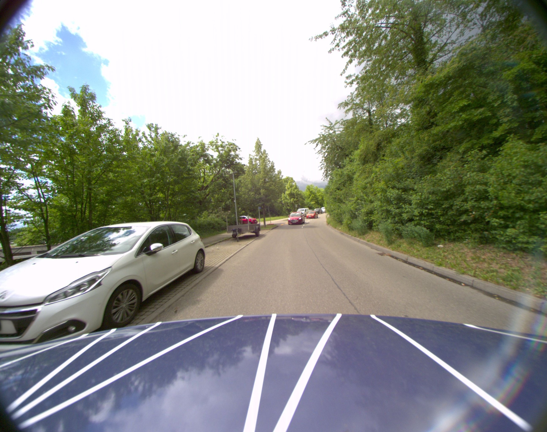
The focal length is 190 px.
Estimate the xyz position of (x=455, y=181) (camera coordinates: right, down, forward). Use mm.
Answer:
(4521, -925, 4790)

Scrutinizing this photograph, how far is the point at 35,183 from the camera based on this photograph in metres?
7.38

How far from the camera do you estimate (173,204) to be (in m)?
12.8

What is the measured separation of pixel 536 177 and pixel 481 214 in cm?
113

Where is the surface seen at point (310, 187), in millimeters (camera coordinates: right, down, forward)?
(13903, -11740, 74147)

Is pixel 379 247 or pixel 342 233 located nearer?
pixel 379 247

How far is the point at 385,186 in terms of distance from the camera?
7741mm

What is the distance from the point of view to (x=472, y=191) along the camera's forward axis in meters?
4.67

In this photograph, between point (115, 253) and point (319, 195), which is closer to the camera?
point (115, 253)

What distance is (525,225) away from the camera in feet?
12.1

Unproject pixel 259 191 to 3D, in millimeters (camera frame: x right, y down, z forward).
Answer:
(-1534, -2739, 19771)

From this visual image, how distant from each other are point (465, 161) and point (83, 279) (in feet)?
27.9

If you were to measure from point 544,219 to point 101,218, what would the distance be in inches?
523

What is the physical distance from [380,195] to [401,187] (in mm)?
749

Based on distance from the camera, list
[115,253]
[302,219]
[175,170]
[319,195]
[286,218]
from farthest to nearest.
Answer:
1. [319,195]
2. [286,218]
3. [302,219]
4. [175,170]
5. [115,253]

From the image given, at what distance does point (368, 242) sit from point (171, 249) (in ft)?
27.7

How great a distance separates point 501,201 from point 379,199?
375 cm

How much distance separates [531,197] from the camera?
352 centimetres

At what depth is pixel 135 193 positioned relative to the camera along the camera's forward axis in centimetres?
901

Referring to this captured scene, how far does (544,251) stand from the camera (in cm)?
345

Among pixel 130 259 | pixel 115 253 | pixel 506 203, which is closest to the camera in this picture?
pixel 130 259

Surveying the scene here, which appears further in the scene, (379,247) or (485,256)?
(379,247)

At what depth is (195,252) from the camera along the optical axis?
501cm
